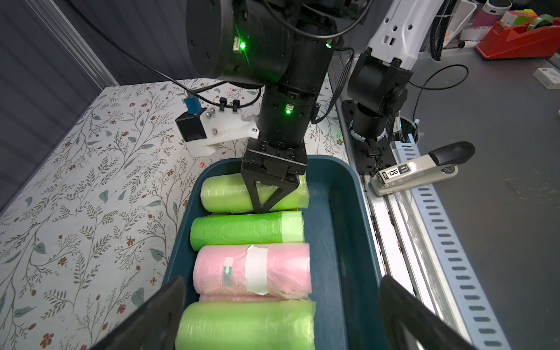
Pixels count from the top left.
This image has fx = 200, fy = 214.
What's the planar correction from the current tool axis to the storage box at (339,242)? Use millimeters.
Aligning the claw with the storage box at (339,242) in the gripper frame takes 91 millimeters right and 135 millimeters down.
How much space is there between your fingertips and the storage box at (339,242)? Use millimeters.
It measures 229 millimeters.
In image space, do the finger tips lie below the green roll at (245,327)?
No.
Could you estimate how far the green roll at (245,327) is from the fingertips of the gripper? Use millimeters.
The fingertips are 130 millimeters from the green roll at (245,327).
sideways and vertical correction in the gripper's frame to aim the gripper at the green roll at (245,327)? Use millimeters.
The sideways and vertical offset from the gripper's axis to the green roll at (245,327) is 33 millimeters left and 118 millimeters down.
